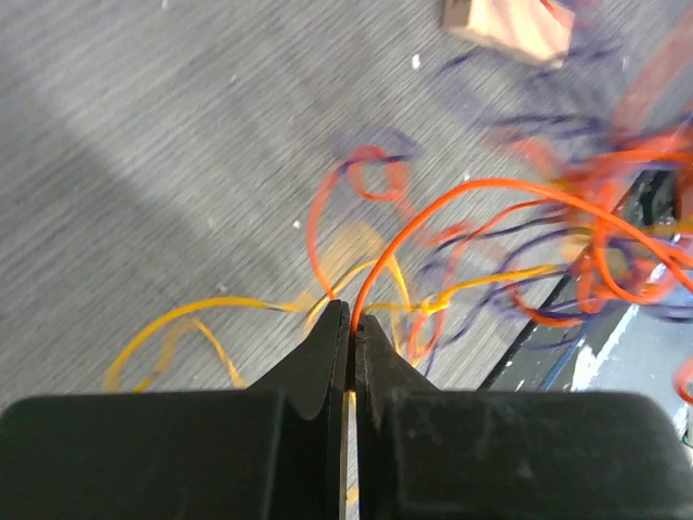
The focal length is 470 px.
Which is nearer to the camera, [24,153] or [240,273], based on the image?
[24,153]

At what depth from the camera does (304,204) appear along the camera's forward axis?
0.563 ft

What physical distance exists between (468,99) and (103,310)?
0.553ft

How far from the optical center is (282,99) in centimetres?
15.5

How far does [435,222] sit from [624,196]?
0.208 metres

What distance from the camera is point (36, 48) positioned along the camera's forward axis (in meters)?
0.113

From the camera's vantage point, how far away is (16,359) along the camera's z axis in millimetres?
129

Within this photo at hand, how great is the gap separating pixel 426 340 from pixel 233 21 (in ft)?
0.551

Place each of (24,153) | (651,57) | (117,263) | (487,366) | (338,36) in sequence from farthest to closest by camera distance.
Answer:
(651,57) → (487,366) → (338,36) → (117,263) → (24,153)

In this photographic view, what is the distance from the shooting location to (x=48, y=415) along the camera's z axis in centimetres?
3.4

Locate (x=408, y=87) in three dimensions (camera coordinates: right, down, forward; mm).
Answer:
(25, -69, 186)

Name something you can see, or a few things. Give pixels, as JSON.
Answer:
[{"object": "orange cable", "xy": [462, 186]}, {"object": "knot", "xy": [605, 249]}]

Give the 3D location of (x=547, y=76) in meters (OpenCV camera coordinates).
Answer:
(0.105, -0.096, 0.240)

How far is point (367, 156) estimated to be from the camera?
0.600 ft

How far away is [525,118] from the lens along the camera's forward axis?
239mm

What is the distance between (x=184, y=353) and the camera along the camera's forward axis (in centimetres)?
15.9

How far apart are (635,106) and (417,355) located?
235 mm

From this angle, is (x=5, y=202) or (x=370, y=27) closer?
(x=5, y=202)
